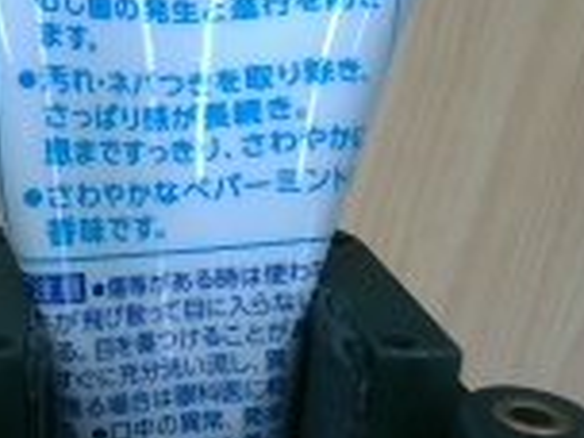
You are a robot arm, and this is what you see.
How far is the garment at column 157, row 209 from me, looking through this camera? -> No garment in view
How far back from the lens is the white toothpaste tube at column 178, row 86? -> 8.4 centimetres
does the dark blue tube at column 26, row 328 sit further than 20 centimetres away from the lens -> Not in frame
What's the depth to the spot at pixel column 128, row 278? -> 8.6 centimetres
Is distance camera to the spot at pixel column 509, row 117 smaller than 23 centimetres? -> No
